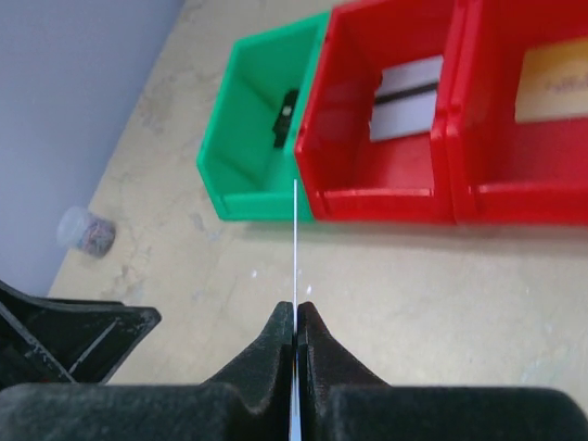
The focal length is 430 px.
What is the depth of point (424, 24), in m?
0.349
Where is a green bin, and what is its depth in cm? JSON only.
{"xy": [246, 174], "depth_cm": 45.1}
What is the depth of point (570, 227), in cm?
28.3
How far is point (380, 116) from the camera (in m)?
0.390
